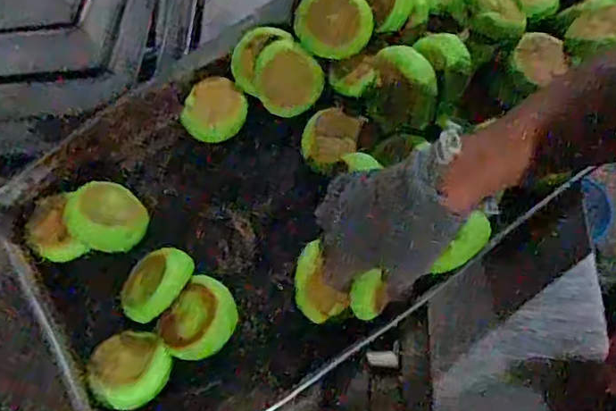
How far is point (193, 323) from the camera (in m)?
0.586
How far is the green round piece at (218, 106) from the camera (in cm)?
70.1
